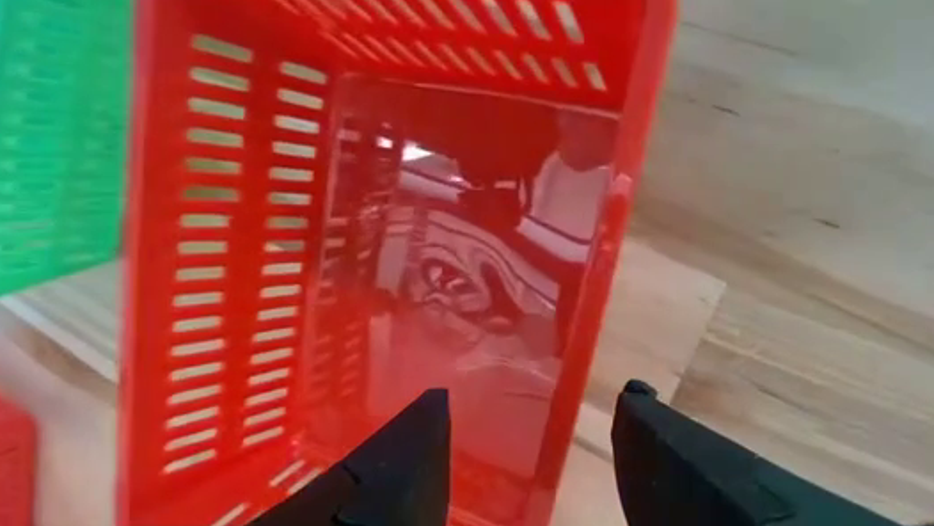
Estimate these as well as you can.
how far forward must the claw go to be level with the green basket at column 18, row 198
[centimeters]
Approximately 8.2 centimeters
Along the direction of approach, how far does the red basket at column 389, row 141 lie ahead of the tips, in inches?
Approximately 2.9 inches
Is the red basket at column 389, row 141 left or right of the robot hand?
Left
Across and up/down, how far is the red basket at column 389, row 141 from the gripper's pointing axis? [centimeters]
3.7 centimeters left / 4.4 centimeters up
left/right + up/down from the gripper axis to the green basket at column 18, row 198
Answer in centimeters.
15.5 centimeters left / 2.7 centimeters up
